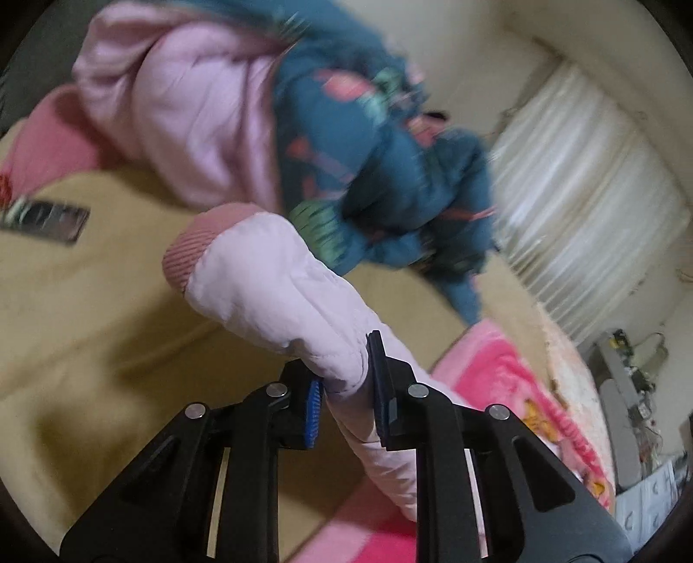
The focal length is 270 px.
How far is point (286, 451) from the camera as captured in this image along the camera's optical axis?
20.0 cm

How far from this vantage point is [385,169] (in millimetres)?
394

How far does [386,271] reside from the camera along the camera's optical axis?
534 mm

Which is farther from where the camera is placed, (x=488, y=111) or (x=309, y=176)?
(x=488, y=111)

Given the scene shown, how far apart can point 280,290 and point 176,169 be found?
0.338m

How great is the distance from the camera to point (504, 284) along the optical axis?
3.388 feet

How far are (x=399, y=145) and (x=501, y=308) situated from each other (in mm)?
681

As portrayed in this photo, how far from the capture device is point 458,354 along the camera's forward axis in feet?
1.405

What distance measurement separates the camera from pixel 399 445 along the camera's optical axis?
0.068m

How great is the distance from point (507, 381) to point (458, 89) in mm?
2785

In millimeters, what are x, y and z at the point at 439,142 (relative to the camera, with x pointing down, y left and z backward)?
(-257, -180, -447)

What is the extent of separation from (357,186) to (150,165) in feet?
1.196

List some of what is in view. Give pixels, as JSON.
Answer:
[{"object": "ribbed cuff", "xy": [195, 247]}, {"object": "phone", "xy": [43, 216]}, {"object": "tan sheet", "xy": [86, 311]}]

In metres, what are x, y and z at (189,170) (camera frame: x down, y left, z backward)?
(-0.144, 0.215, -0.299)

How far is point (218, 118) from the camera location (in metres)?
0.282

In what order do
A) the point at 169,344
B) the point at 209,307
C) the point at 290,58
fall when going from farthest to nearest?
the point at 290,58
the point at 169,344
the point at 209,307

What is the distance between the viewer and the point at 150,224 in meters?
0.294

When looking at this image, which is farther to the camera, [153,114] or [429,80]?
[429,80]
